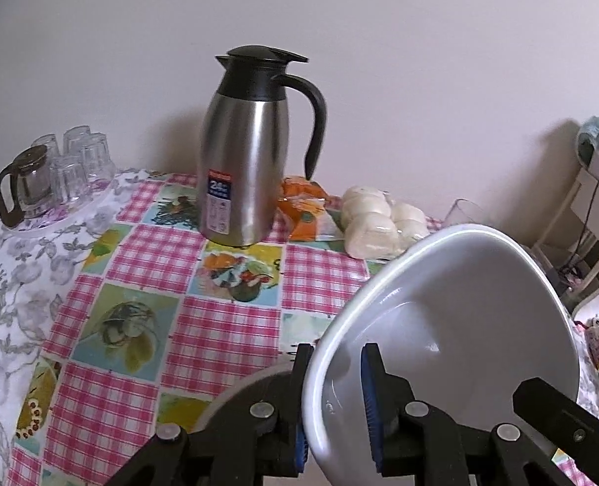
Estimate the camera's range to the spot at pixel (509, 431).
Answer: 51 mm
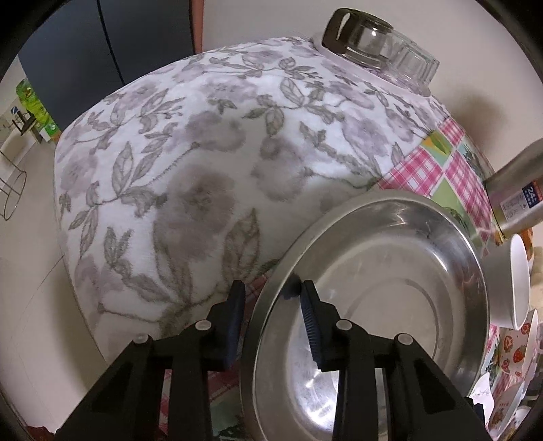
Estimate the camera's range to the spot at pixel (271, 103).
Answer: 189 mm
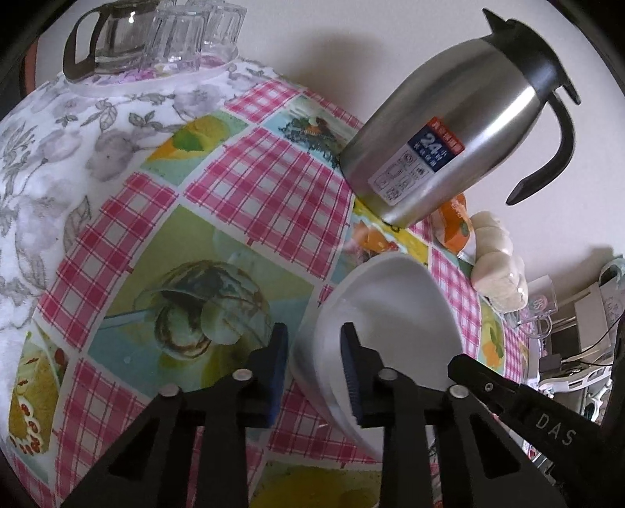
Estimate the camera's range to the spot at pixel (489, 293).
Answer: 288 mm
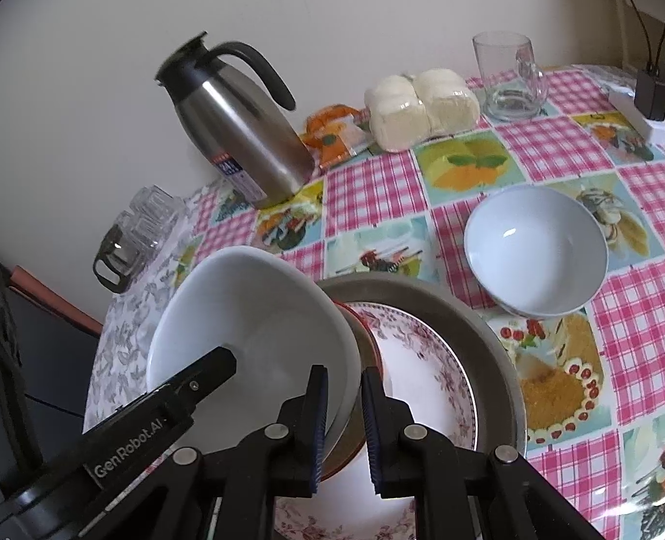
Estimate the camera's range to the spot at pixel (504, 253).
Answer: 215 mm
